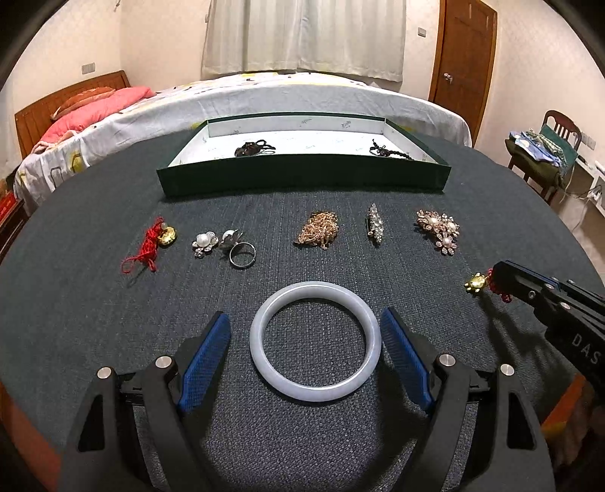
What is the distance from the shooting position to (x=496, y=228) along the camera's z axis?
0.206m

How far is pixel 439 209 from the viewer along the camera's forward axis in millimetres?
220

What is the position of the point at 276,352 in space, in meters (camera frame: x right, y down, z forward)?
(-0.015, 0.053, 0.116)

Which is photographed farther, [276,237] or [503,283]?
[276,237]

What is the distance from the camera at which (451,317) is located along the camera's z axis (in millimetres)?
129

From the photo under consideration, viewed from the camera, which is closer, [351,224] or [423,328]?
[423,328]

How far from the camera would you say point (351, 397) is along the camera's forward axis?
0.098 metres

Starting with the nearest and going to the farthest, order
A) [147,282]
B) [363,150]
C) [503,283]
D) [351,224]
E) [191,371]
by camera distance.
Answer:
[191,371], [503,283], [147,282], [351,224], [363,150]

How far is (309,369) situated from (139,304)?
0.397 feet

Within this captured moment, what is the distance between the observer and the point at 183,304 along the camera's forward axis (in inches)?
5.20

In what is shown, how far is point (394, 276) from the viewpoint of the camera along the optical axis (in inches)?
6.07

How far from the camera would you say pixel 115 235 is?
0.577ft

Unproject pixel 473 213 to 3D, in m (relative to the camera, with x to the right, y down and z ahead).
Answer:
(0.203, -0.048, 0.223)

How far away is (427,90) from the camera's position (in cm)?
159.9

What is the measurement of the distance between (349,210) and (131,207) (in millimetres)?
243

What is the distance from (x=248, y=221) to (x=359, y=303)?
0.115 m

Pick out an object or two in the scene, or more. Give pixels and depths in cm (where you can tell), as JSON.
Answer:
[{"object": "green tray", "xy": [303, 178], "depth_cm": 22.3}, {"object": "bed", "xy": [265, 94], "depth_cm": 50.6}, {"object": "gold charm", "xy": [151, 246], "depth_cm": 15.6}, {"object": "ring", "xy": [223, 244]}, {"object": "gold chain", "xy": [318, 229]}, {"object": "pale white bangle", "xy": [316, 394]}]
